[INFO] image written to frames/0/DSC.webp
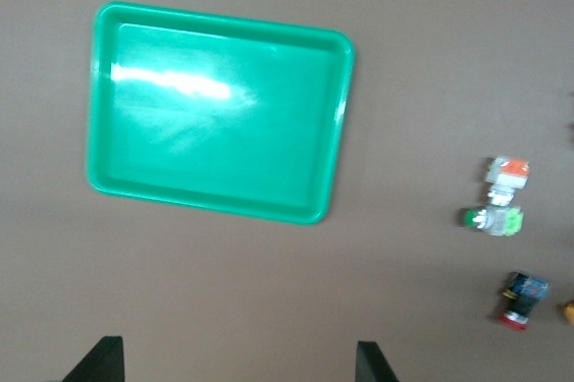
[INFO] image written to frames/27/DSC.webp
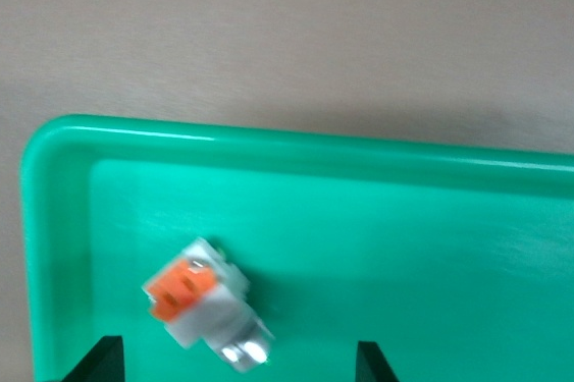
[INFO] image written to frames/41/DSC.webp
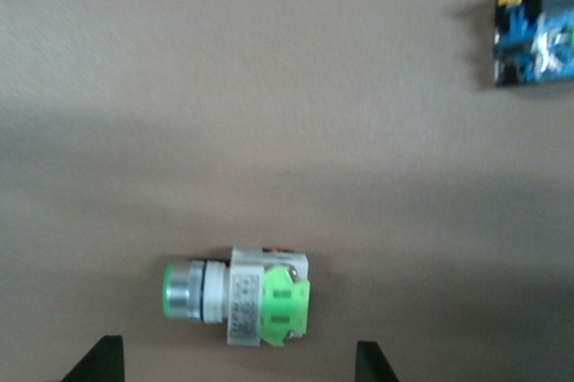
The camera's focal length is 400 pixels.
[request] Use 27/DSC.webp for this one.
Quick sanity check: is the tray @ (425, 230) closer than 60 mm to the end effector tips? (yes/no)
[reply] no
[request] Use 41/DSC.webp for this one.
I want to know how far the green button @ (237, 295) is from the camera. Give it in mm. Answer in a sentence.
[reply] I'd estimate 166 mm.
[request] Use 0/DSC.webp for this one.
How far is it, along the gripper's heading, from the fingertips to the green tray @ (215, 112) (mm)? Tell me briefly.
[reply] Estimated 394 mm.
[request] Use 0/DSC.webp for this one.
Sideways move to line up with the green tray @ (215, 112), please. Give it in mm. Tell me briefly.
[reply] 59 mm left to line up with the green tray @ (215, 112).
